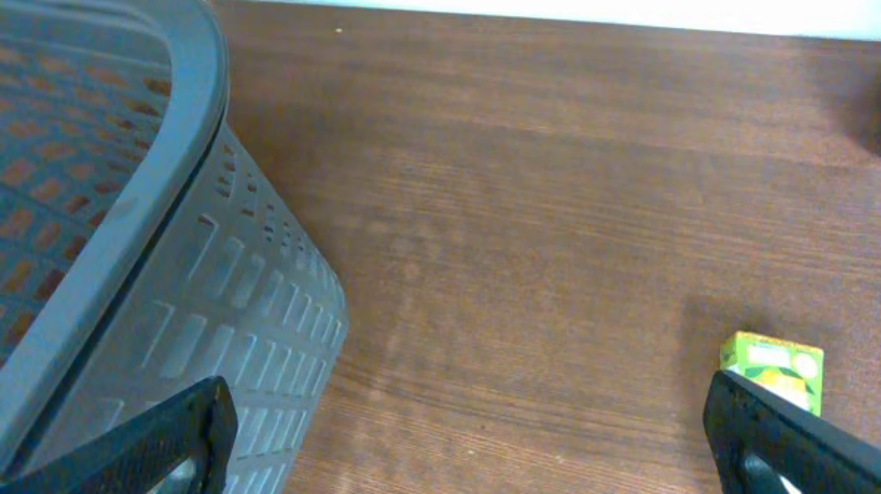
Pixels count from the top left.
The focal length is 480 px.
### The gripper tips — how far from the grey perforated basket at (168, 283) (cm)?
14 centimeters

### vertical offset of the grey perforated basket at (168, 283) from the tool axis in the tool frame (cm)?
down by 2 centimeters

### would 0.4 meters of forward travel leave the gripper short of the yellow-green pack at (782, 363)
nope

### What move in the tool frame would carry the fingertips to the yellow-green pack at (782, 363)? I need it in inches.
right by 8 inches, then down by 6 inches, then forward by 7 inches

